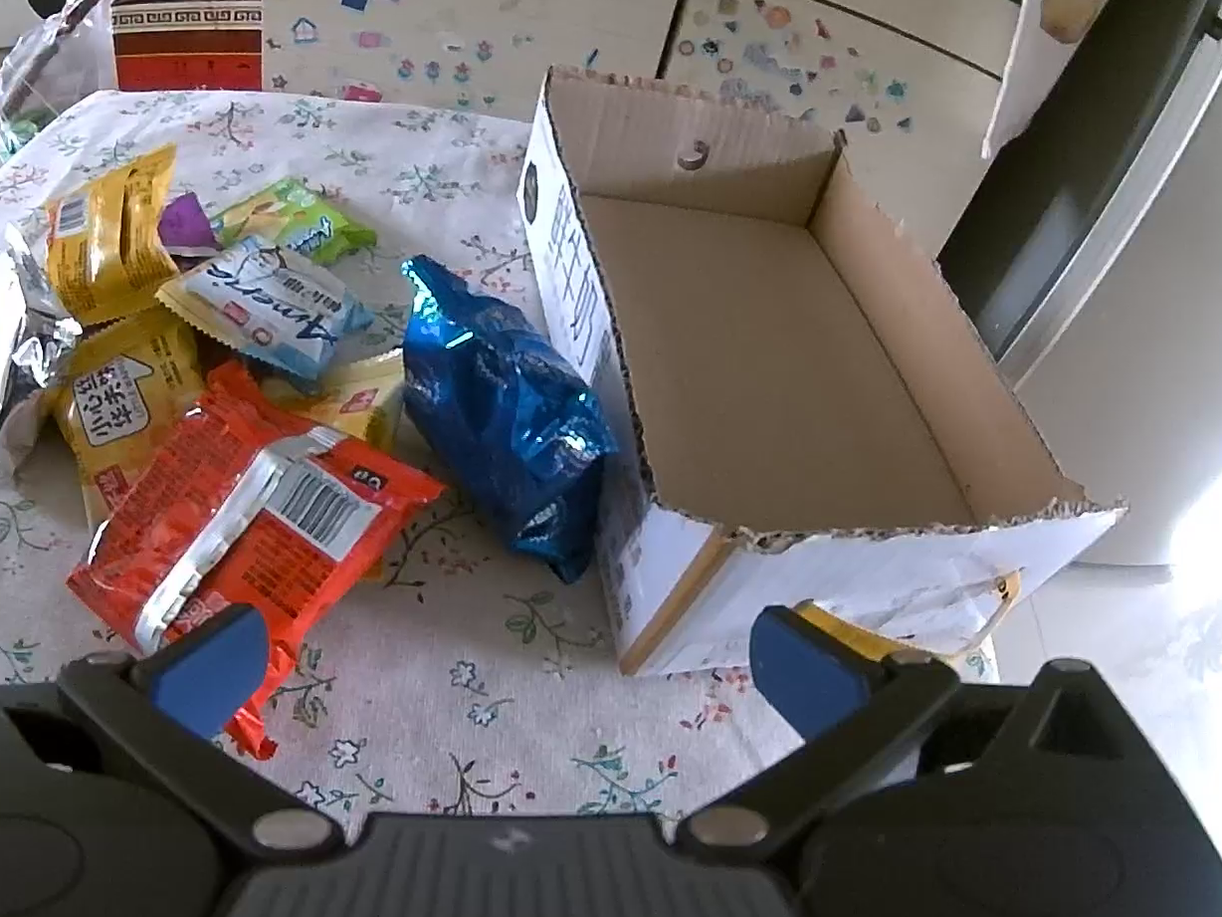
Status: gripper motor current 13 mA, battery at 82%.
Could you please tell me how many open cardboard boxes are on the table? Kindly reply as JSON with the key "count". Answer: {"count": 1}
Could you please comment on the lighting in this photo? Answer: The scene is brightly lit, with strong glare at the right edge.
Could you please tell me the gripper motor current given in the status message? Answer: 13 mA
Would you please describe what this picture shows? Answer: A gripper with blue-padded fingers is in front of a table with a floral cloth, on which colourful snack packets lie beside an empty, open cardboard box.
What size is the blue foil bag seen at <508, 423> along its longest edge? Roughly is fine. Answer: 9 cm
